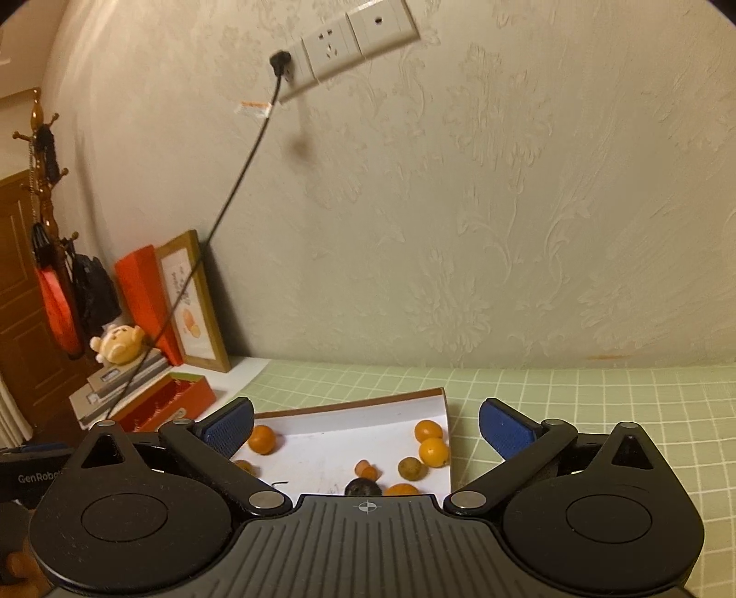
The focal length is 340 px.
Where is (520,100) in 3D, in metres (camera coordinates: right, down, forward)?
(0.186, -0.263, 0.329)

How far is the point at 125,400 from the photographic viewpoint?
0.79 metres

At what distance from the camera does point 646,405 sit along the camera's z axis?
12.08 inches

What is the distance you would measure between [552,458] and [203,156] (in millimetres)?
788

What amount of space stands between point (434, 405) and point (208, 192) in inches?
24.94

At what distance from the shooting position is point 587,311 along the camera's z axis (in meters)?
0.40

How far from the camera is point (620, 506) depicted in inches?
1.77

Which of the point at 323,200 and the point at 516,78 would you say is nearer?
the point at 516,78

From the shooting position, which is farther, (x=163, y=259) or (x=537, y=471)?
(x=163, y=259)

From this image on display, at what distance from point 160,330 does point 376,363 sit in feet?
2.21

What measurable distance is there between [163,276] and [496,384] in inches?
34.56

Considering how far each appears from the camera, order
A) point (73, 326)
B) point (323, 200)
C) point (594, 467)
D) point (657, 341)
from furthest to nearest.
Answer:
point (73, 326) > point (323, 200) > point (657, 341) > point (594, 467)

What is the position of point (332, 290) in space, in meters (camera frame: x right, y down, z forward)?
(-0.064, -0.047, 0.616)

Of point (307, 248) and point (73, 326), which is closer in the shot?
point (307, 248)

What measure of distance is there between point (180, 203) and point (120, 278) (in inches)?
16.30

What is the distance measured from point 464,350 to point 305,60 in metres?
0.53

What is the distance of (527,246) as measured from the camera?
41.3 centimetres

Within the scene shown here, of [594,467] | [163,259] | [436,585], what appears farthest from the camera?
[163,259]

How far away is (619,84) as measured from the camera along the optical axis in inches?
9.88

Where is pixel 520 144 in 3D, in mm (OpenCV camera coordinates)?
(187, -213, 357)

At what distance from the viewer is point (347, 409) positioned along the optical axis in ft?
1.48

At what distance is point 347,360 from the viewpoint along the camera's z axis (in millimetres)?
674

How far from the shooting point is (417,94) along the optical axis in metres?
0.39
